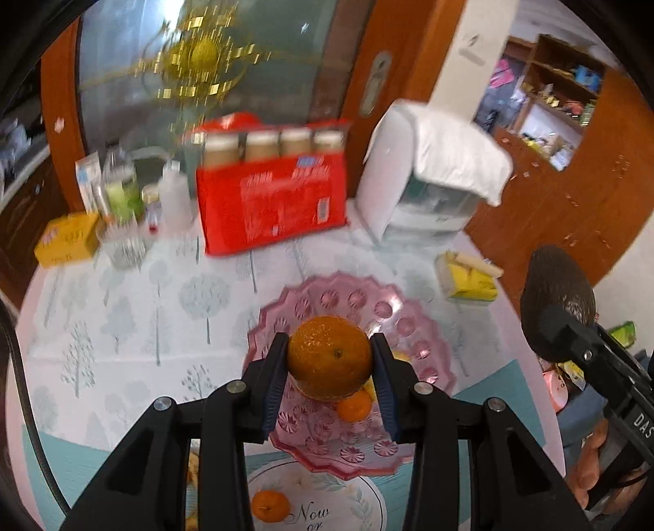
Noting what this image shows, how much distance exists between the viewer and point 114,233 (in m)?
0.368

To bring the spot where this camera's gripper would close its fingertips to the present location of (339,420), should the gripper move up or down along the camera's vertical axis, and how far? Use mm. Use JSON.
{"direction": "down", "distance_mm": 151}

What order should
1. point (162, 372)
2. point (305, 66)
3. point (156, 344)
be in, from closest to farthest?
point (162, 372), point (156, 344), point (305, 66)

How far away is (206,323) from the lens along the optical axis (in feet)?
1.121

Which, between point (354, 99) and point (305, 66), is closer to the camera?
point (305, 66)

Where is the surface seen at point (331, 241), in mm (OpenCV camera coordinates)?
(12, -73, 510)

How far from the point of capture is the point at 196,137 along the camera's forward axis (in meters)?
0.302

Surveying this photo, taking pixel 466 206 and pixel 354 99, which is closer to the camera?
pixel 354 99

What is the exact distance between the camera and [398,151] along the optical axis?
1.250 feet

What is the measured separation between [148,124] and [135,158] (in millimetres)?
94

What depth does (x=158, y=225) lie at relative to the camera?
17.10 inches

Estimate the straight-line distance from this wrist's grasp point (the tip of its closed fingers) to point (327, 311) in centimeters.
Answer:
23.6

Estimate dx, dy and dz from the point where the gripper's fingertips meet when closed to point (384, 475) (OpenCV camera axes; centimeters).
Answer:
(6.3, 17.8, 7.2)

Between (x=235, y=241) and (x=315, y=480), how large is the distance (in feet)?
1.244

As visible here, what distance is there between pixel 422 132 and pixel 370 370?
0.363 meters

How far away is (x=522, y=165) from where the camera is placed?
1.323 m

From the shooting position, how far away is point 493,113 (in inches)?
69.57

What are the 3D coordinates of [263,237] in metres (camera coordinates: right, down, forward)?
(-0.108, -0.068, 0.423)

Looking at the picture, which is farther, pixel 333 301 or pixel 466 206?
pixel 466 206

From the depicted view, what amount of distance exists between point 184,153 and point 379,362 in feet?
1.877

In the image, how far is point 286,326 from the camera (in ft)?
1.072

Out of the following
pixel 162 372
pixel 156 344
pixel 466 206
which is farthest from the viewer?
pixel 466 206

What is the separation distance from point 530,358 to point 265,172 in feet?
2.254

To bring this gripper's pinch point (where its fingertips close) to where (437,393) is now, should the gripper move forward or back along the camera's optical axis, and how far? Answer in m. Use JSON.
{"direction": "back", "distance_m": 0.058}

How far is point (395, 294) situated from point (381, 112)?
40.6 cm

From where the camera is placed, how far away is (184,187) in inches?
15.31

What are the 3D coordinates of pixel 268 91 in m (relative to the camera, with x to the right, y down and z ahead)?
(-0.116, -0.377, 0.401)
